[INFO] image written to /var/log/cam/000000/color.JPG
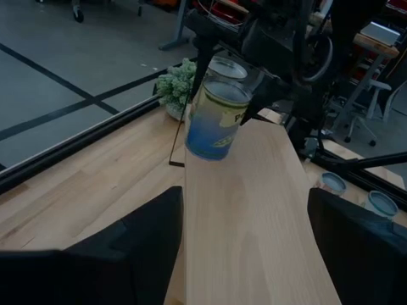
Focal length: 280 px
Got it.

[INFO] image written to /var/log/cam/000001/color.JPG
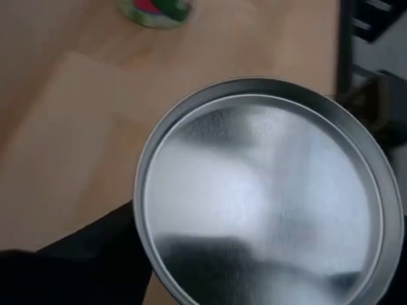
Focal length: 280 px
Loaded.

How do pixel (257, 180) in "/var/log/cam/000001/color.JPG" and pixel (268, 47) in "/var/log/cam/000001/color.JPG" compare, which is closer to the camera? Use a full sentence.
In the depth comparison of pixel (257, 180) in "/var/log/cam/000001/color.JPG" and pixel (268, 47) in "/var/log/cam/000001/color.JPG", the closer one is pixel (257, 180) in "/var/log/cam/000001/color.JPG".
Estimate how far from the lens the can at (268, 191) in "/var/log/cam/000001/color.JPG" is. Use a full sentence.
In camera coordinates, the can at (268, 191) in "/var/log/cam/000001/color.JPG" has a depth of 0.079 meters.
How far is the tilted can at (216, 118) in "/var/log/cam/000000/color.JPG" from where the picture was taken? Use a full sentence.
The distance from the camera to the tilted can at (216, 118) in "/var/log/cam/000000/color.JPG" is 0.355 meters.
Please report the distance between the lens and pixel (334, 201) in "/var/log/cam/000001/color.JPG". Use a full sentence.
Looking through the camera, pixel (334, 201) in "/var/log/cam/000001/color.JPG" is about 0.078 meters away.
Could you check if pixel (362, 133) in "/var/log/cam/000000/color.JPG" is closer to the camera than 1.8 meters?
no
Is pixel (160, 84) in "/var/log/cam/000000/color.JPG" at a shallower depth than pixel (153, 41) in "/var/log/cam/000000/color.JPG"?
yes
